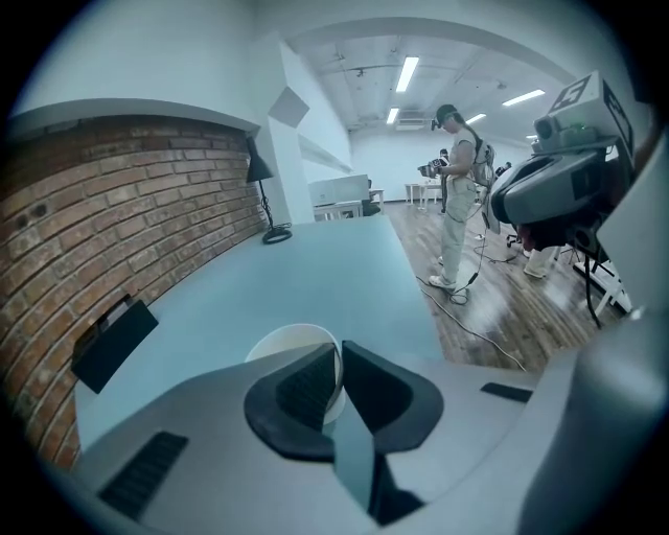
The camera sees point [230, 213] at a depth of 0.736 metres.
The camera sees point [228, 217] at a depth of 0.722 metres.
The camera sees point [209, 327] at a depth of 0.251 metres.
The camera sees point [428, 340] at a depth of 0.175 metres.
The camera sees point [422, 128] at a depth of 3.867 metres.
